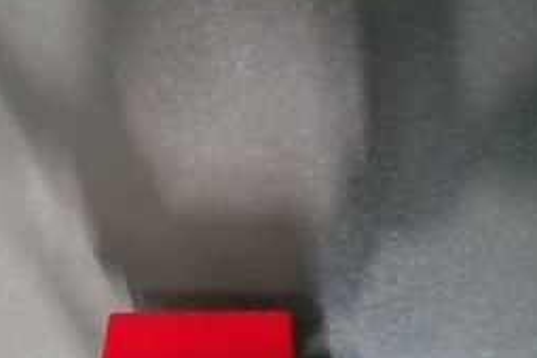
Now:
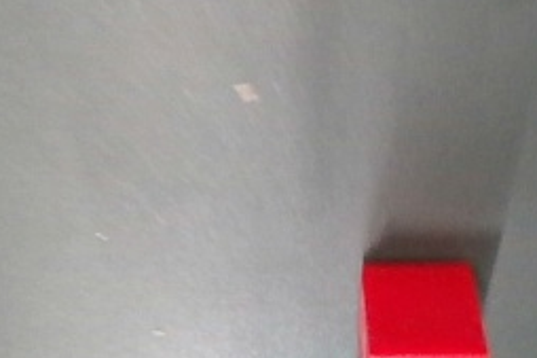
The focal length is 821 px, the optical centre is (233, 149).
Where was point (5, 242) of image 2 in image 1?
out of view
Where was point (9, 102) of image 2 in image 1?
out of view
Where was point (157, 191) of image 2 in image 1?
out of view
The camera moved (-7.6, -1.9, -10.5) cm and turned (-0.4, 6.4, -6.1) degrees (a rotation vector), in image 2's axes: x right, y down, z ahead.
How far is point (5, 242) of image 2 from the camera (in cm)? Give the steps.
Same point in image 1: out of view, so can't triangulate
Depth by eye ≈ 26.4 cm
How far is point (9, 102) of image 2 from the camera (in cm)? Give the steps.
Same point in image 1: out of view, so can't triangulate
Depth by eye ≈ 22.5 cm
